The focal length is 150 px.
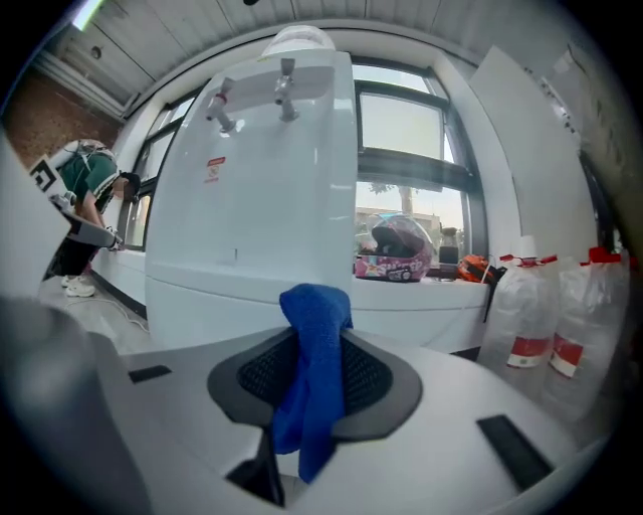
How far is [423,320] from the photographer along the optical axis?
0.461 m

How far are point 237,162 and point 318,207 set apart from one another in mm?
139

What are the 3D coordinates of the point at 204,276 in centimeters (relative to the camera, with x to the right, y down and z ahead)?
(-12.3, 2.2, 13.7)

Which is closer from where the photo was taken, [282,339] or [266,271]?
[282,339]

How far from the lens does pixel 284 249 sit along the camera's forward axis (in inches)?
6.32

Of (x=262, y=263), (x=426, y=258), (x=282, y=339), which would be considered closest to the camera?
(x=282, y=339)

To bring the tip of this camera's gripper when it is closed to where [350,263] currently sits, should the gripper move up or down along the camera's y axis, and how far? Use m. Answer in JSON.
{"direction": "up", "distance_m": 0.045}

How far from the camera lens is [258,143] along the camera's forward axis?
0.574ft

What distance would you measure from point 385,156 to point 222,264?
39.73 inches

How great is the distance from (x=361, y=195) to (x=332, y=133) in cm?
85.9

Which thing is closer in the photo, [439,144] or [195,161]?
[195,161]

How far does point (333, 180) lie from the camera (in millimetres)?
150

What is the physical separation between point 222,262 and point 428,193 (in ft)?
4.060

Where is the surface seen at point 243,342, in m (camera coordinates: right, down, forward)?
(-0.045, 0.051, 0.076)

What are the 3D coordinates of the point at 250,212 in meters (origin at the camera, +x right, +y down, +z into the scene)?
(-0.083, -0.050, 0.168)

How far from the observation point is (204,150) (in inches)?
7.17

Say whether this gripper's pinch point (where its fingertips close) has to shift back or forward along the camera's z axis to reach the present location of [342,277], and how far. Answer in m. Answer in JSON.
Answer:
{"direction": "forward", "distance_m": 0.038}

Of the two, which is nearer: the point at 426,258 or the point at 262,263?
the point at 262,263

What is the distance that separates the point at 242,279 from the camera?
0.134 m

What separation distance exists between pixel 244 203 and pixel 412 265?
53.7 centimetres

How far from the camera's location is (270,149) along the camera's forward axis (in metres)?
0.172

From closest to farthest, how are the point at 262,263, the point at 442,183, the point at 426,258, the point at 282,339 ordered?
the point at 282,339
the point at 262,263
the point at 426,258
the point at 442,183

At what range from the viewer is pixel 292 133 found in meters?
0.171

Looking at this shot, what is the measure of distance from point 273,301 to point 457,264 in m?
0.789

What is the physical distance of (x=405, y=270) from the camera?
49.0 centimetres

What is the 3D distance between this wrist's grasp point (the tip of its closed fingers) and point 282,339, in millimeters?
24

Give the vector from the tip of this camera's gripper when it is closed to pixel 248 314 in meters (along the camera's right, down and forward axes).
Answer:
(-0.062, 0.004, 0.025)
